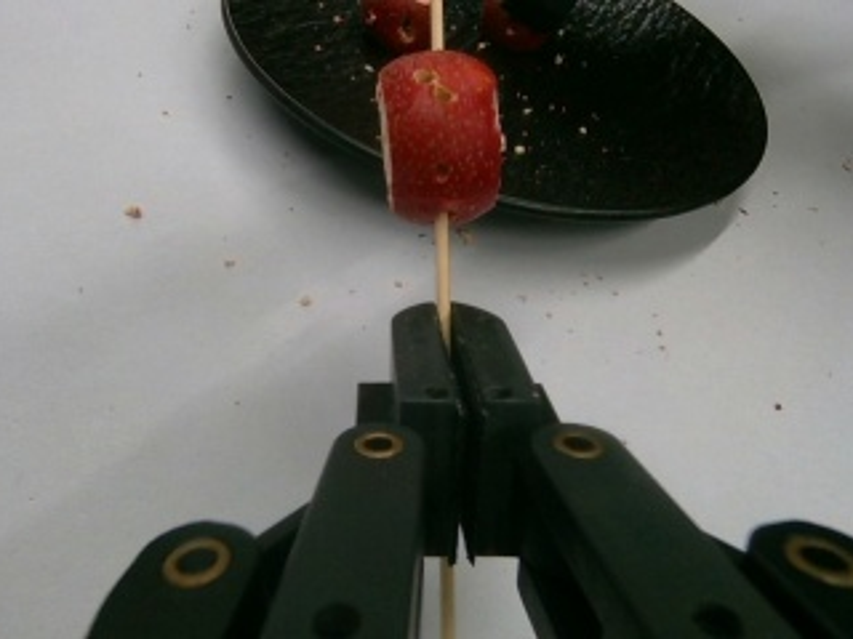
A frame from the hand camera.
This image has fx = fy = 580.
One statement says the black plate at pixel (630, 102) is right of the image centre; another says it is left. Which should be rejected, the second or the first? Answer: the second
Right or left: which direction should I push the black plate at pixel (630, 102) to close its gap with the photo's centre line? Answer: left
